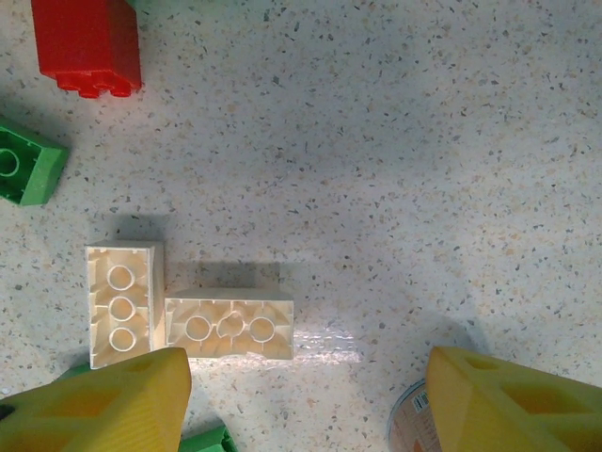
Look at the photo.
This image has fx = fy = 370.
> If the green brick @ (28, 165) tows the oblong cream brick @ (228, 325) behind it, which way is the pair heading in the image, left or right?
Left
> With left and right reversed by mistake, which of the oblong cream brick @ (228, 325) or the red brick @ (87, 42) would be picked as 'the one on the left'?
The oblong cream brick
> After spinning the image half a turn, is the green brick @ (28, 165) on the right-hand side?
Yes
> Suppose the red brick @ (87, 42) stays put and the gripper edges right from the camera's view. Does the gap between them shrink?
No
